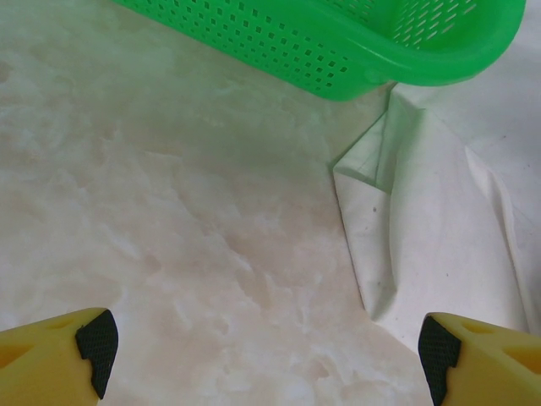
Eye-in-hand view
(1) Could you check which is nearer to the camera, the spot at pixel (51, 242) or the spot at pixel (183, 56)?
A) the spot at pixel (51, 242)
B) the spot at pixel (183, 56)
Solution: A) the spot at pixel (51, 242)
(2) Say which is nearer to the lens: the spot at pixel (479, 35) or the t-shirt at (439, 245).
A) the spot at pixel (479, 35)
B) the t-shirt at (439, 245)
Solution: A) the spot at pixel (479, 35)
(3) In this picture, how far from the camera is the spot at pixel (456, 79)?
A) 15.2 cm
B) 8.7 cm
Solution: A) 15.2 cm
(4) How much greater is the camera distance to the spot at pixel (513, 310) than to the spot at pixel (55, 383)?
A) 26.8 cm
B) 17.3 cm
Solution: B) 17.3 cm
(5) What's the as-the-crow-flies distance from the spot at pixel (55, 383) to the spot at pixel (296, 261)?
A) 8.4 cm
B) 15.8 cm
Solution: B) 15.8 cm
